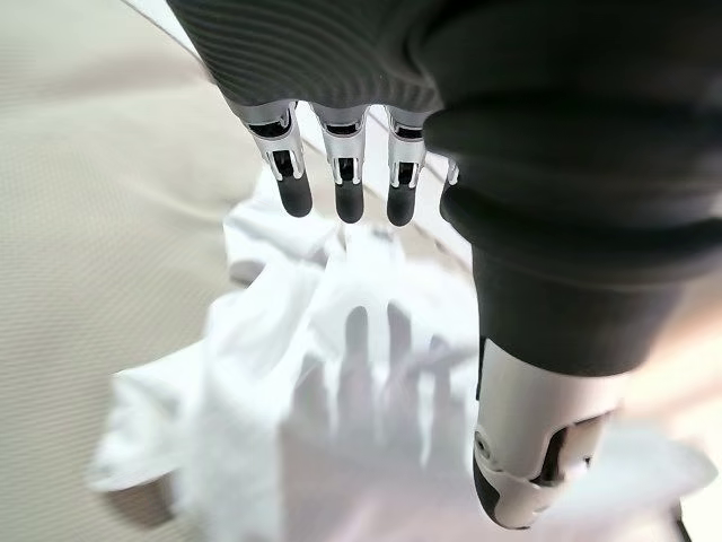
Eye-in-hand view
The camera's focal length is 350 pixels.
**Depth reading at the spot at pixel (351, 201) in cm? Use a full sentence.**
From where the picture was taken, the spot at pixel (351, 201) is about 16.3 centimetres away.

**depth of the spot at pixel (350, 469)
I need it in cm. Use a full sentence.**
Measured from the camera, the spot at pixel (350, 469) is 15.2 centimetres away.

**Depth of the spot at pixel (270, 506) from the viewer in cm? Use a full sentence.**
The depth of the spot at pixel (270, 506) is 14.9 centimetres.

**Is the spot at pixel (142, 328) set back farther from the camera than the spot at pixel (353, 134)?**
yes

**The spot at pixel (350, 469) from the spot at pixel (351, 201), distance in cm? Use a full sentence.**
Measured point to point, the spot at pixel (350, 469) and the spot at pixel (351, 201) are 11.9 centimetres apart.

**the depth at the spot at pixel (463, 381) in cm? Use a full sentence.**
The photo places the spot at pixel (463, 381) at a depth of 16.6 centimetres.

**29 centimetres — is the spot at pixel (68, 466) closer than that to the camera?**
yes

